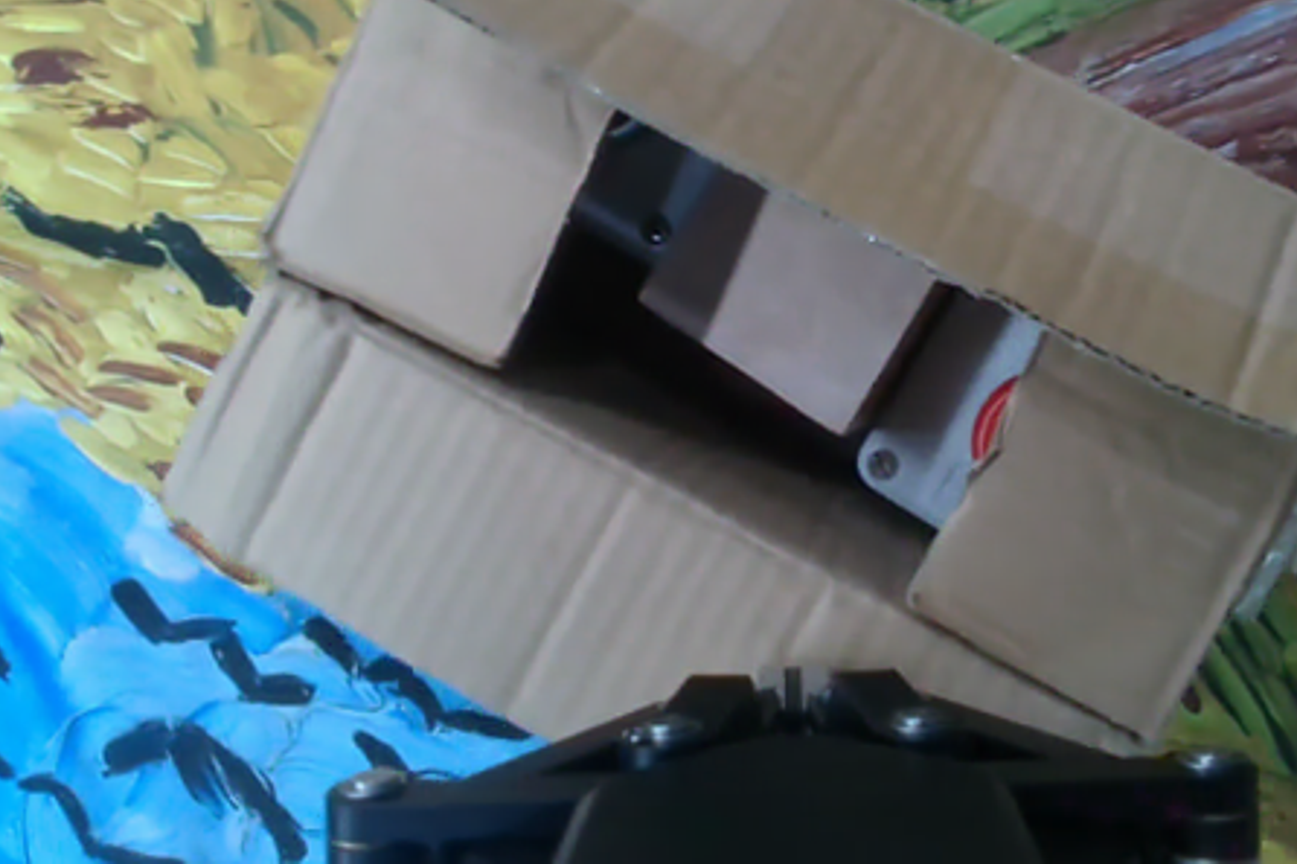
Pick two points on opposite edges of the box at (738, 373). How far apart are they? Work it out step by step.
True size ≈ 20.6 cm
Edge pixels: (307, 157), (1220, 615)
Apparent size = sqrt((1220 - 307)^2 + (615 - 157)^2) = 1021 px
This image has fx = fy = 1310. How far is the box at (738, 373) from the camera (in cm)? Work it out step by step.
Depth = focal length * true size / apparent size = 1310 * 20.6 / 1021 = 26.4 cm
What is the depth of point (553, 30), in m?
0.240
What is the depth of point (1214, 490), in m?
0.256
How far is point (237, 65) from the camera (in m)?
0.421
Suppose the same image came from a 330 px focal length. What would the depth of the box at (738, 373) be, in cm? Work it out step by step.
Depth = focal length * true size / apparent size = 330 * 20.6 / 1021 = 6.7 cm
